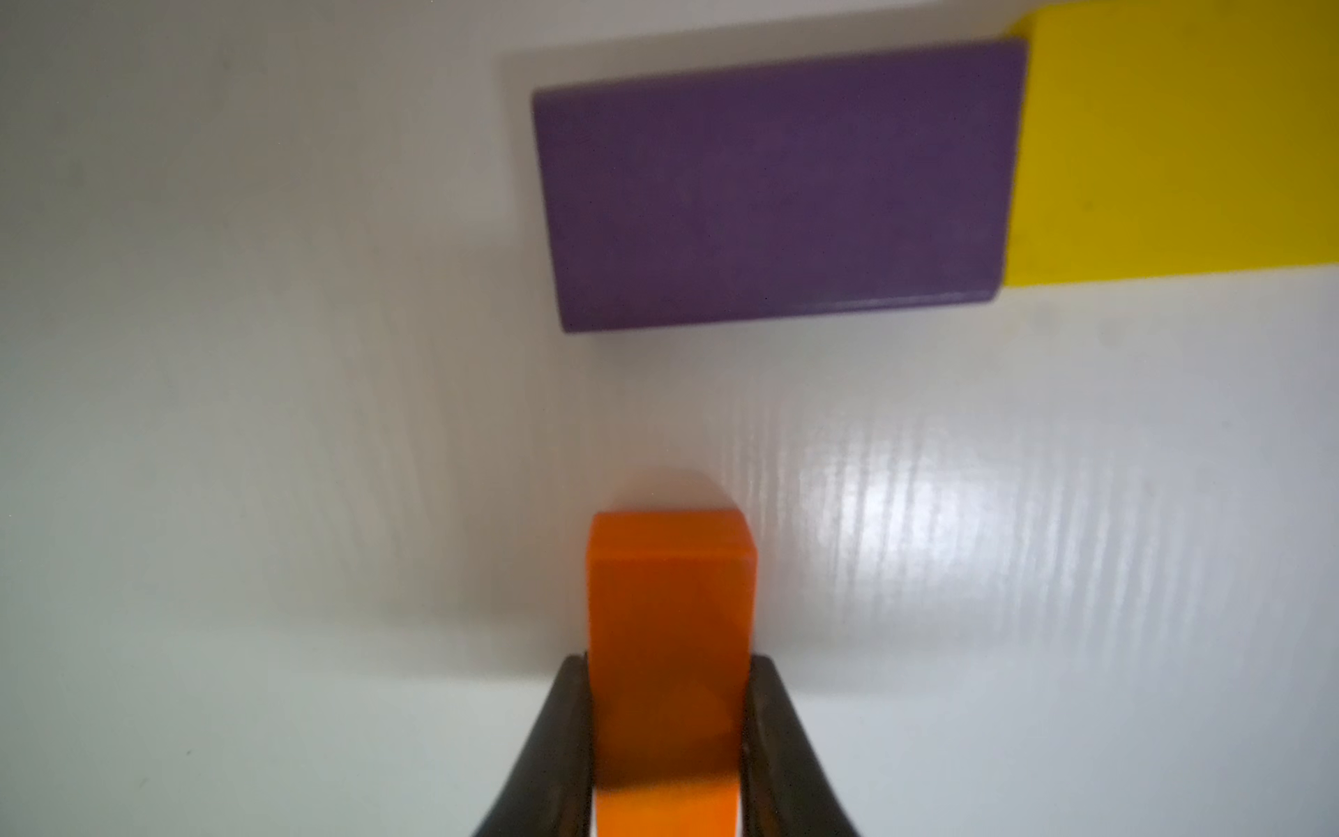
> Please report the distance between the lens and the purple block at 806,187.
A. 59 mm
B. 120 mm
A
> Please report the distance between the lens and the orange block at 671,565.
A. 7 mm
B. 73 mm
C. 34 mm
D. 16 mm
B
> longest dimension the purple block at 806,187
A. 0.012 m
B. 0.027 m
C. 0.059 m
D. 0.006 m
C
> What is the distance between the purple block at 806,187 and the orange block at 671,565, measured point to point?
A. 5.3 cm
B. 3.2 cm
A
